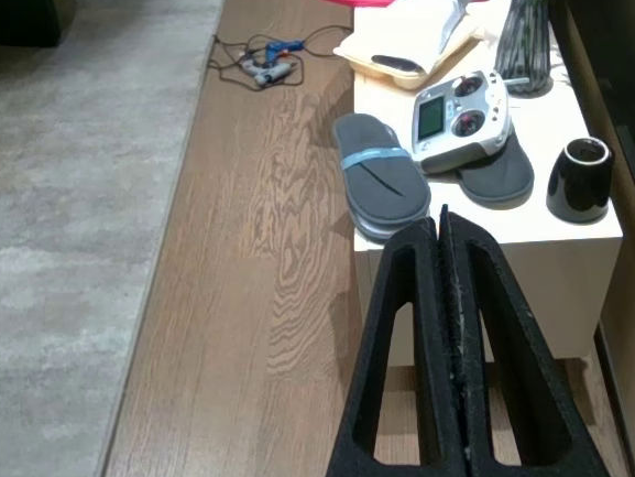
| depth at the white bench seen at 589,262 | 3.4 ft |
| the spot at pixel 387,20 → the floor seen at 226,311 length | 2.1 ft |
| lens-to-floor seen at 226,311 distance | 4.8 ft |
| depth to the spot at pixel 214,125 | 6.2 ft |
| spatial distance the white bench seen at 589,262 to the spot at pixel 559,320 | 0.4 ft |
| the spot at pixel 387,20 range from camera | 4.3 ft |
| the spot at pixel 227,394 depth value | 4.3 ft |
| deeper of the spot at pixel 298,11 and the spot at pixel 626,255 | the spot at pixel 298,11 |
